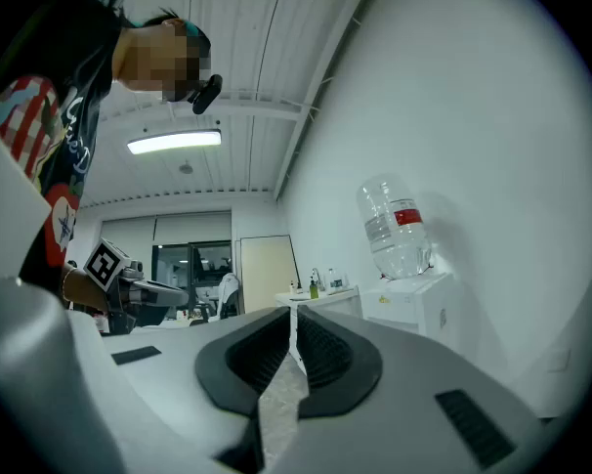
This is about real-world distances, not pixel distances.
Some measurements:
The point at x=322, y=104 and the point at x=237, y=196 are 2.4 m apart.
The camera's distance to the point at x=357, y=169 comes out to 1.0 m.
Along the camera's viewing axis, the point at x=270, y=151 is 2.1 m out.
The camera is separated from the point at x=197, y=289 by 2.5 m.
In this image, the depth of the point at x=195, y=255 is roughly 2.7 m.
